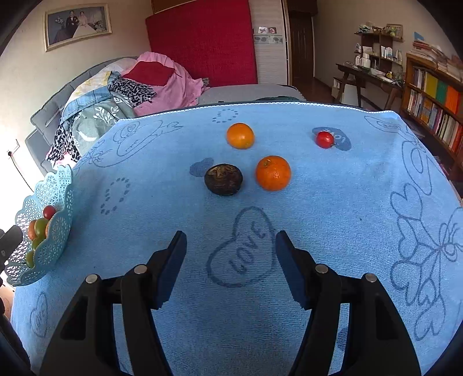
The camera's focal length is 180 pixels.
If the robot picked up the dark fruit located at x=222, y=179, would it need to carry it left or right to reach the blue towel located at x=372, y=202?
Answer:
right
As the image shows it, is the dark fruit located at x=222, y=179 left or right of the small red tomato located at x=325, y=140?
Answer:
left
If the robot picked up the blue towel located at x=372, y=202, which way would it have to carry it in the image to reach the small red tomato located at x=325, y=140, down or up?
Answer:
up
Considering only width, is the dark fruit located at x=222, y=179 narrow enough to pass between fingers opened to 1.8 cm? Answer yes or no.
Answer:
No.
